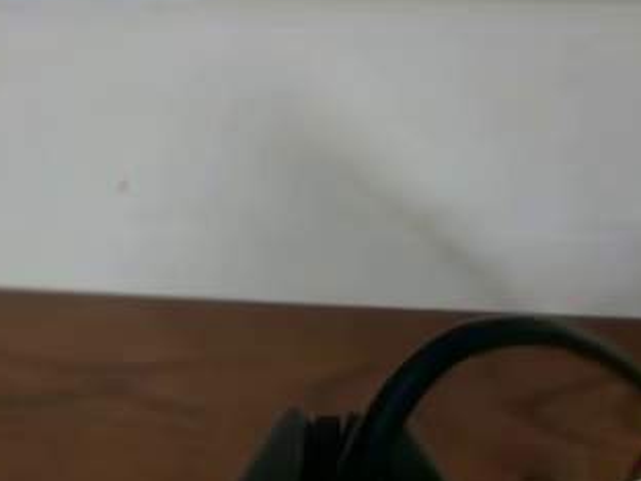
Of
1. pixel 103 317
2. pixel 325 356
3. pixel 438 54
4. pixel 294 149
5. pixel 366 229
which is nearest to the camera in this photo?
pixel 438 54

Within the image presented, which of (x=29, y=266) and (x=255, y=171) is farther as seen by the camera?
(x=29, y=266)

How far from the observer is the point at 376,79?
48.0 cm

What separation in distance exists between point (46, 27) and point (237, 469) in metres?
0.40

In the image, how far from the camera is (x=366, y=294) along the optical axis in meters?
0.69

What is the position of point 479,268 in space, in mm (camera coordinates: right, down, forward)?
(152, 26, 634)

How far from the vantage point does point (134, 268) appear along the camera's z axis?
687 millimetres

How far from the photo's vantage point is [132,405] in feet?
2.12

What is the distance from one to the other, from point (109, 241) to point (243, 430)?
0.22 m

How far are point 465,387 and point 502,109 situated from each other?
0.28m

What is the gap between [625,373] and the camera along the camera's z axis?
63.6cm

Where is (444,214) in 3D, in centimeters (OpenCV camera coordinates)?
(10.9, -2.3, 58.3)

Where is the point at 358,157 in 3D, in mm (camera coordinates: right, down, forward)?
(31, -68, 541)

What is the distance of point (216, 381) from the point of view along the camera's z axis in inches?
25.91

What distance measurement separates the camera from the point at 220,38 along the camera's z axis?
0.47m

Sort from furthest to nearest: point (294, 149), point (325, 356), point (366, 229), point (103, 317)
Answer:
point (103, 317)
point (325, 356)
point (366, 229)
point (294, 149)

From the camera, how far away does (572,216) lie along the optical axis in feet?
1.87

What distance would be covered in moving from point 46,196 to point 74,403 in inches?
7.87

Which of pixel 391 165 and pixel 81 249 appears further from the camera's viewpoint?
pixel 81 249

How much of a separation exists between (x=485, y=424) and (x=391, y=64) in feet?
1.12

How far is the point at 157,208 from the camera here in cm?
61.3

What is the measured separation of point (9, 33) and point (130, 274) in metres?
0.28

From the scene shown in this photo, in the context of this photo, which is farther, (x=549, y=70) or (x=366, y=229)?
(x=366, y=229)
